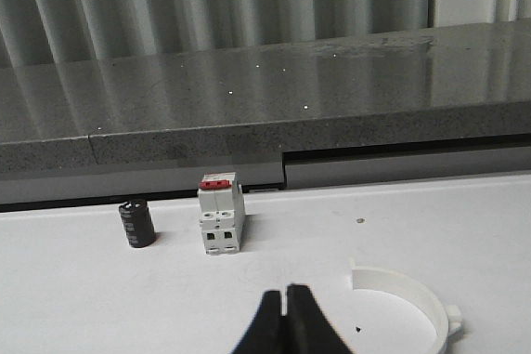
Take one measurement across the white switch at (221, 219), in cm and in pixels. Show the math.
Actual span ≈ 8.3 cm
Edge pixels: (219, 173), (224, 252)
Apparent span = √((224 - 219)² + (252 - 173)²) = 79 px
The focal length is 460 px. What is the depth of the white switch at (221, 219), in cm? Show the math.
Distance = focal length × actual span / apparent span = 460 × 8.3 / 79 = 48.3 cm
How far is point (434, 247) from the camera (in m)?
0.448
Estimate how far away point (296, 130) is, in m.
0.541
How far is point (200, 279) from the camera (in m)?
0.440
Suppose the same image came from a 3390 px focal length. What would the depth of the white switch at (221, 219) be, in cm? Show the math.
Distance = focal length × actual span / apparent span = 3390 × 8.3 / 79 = 356.2 cm
